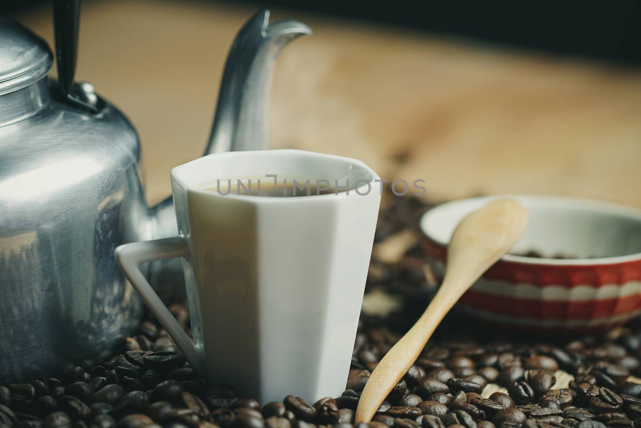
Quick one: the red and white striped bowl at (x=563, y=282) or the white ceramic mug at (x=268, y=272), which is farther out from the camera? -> The red and white striped bowl.
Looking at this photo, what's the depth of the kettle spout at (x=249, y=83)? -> 45.9 cm.
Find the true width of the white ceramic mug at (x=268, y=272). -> 8.6 cm.
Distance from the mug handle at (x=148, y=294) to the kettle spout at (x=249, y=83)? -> 11.4 cm.
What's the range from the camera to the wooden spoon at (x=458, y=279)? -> 44.2 cm.
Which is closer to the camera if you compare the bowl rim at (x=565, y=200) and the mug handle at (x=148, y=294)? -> The mug handle.
